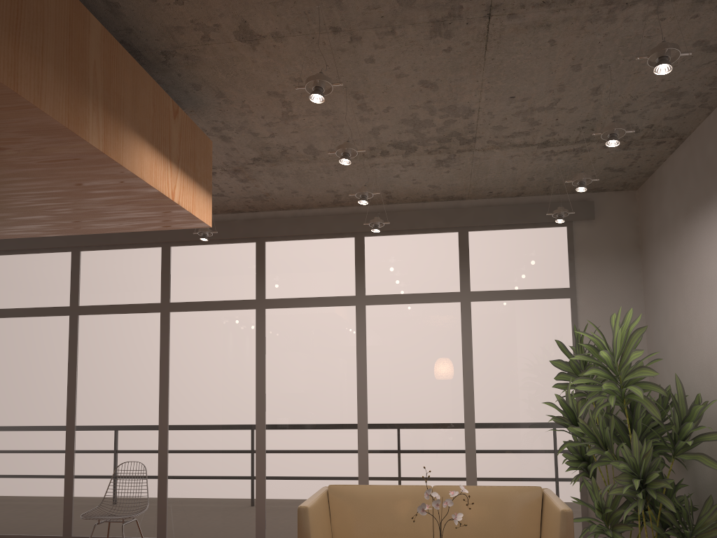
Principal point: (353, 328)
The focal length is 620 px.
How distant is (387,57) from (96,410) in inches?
187

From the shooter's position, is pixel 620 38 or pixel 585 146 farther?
pixel 585 146

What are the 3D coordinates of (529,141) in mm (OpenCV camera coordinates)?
(1320, -1404, 4639)

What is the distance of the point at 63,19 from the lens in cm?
246

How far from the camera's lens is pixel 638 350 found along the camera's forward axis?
13.0ft

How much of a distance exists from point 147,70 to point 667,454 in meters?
4.63

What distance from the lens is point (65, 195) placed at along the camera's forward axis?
331cm

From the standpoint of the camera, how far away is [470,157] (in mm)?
4945

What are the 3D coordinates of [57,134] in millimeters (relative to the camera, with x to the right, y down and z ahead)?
(-1212, -795, 2523)

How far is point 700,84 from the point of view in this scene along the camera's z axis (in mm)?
3794

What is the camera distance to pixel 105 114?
2.75 m

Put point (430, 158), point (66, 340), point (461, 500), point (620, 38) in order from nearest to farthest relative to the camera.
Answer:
1. point (620, 38)
2. point (461, 500)
3. point (430, 158)
4. point (66, 340)

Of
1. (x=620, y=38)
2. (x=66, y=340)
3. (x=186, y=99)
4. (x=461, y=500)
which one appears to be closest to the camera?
(x=620, y=38)

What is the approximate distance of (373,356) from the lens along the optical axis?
6.03 metres

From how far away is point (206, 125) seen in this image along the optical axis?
4.28 meters

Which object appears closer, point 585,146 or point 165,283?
point 585,146

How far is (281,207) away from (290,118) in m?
2.07

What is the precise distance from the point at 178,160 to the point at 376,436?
3.38 m

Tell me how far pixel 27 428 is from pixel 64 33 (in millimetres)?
5131

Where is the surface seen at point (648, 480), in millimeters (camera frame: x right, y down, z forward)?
(1902, 978, 3999)

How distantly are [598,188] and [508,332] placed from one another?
1.57 meters

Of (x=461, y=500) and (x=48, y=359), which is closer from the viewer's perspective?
(x=461, y=500)

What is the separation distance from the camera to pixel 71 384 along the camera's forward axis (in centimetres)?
646
